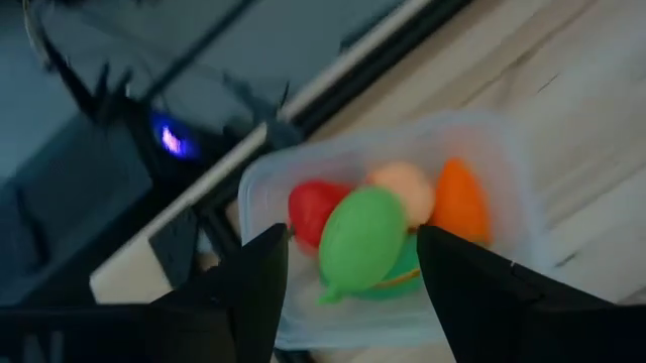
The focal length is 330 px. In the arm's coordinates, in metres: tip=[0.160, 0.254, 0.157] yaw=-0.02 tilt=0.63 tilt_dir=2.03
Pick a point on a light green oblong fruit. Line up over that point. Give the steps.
Light green oblong fruit: pixel (360, 237)
Spot straight below the gripper: (394, 245)
Gap right in the picture ≈ -0.017 m
Gap up in the picture ≈ 0.006 m
Picture right, in the arm's axes = (cos(yaw), sin(yaw)) = (cos(-0.02), sin(-0.02)) = (1.000, -0.020)
Picture up, in the arm's axes = (-sin(yaw), cos(yaw)) = (0.020, 1.000)
Move = gap right × picture right + gap up × picture up = -0.017 × (1.000, -0.020) + 0.006 × (0.020, 1.000) = (-0.017, 0.006) m
New position = tip + move = (0.160, 0.254) + (-0.017, 0.006) = (0.143, 0.260) m
Length of the move = √((-0.017)² + 0.006²) = 0.018 m
Lined up before moving (within 0.02 m)? 0.018 < 0.02, so yes
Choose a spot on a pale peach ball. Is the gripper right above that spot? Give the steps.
Pale peach ball: pixel (405, 187)
Spot straight below the gripper: (394, 245)
Gap right in the picture ≈ 0.007 m
Gap up in the picture ≈ 0.041 m
Picture right, in the arm's axes = (cos(yaw), sin(yaw)) = (cos(-0.02), sin(-0.02)) = (1.000, -0.020)
Picture up, in the arm's axes = (-sin(yaw), cos(yaw)) = (0.020, 1.000)
Move = gap right × picture right + gap up × picture up = 0.007 × (1.000, -0.020) + 0.041 × (0.020, 1.000) = (0.008, 0.041) m
New position = tip + move = (0.160, 0.254) + (0.008, 0.041) = (0.168, 0.295) m
Length of the move = √(0.008² + 0.041²) = 0.042 m
Lined up (within 0.02 m)? 0.042 ≥ 0.02, so no
